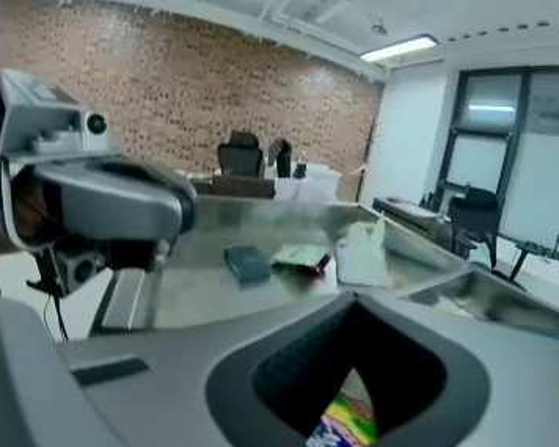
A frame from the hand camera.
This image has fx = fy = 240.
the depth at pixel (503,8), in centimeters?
94
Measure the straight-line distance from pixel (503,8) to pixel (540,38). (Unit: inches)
21
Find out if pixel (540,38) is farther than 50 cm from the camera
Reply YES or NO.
YES.
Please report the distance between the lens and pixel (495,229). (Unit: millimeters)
1448
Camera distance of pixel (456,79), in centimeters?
222
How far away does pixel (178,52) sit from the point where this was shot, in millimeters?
2748
